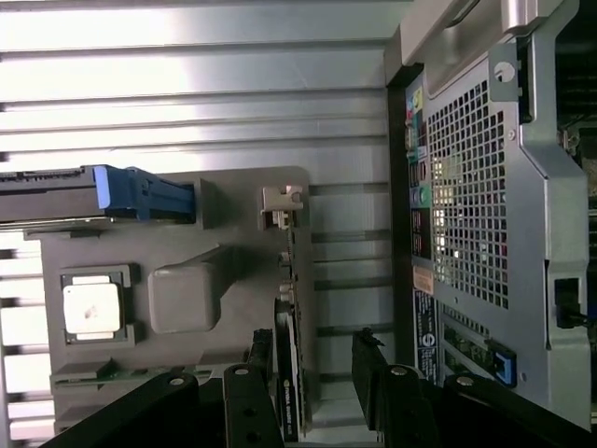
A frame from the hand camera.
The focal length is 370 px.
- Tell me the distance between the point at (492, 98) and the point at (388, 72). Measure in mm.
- 149 mm.
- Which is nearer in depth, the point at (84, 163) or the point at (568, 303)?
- The point at (568, 303).
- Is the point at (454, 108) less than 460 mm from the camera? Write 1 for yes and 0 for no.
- 1
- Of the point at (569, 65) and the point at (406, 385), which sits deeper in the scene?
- The point at (569, 65).
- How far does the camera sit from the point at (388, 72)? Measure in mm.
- 285 mm.
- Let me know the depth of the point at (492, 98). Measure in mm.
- 153 mm.
